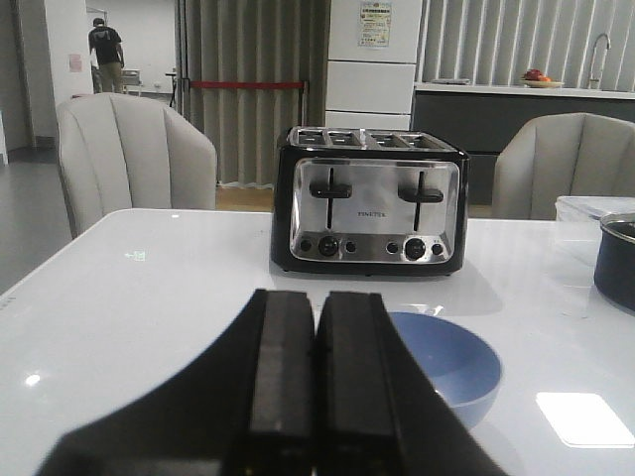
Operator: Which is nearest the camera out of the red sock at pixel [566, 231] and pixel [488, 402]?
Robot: can't see any red sock
